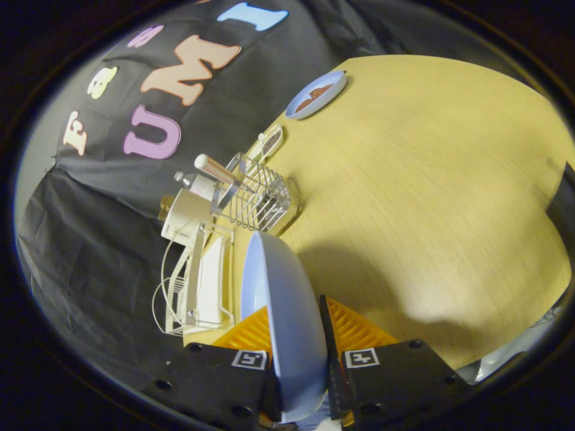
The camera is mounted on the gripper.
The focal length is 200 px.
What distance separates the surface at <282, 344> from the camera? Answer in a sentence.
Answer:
The depth is 0.067 meters.
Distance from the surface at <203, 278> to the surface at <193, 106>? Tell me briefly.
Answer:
Straight line: 0.743 meters.
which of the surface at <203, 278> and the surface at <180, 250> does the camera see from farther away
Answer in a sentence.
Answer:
It's the surface at <180, 250>.
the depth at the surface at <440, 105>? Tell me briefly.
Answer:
Estimated at 0.156 meters.
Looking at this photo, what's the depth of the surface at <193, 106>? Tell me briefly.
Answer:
About 0.620 meters from the camera.
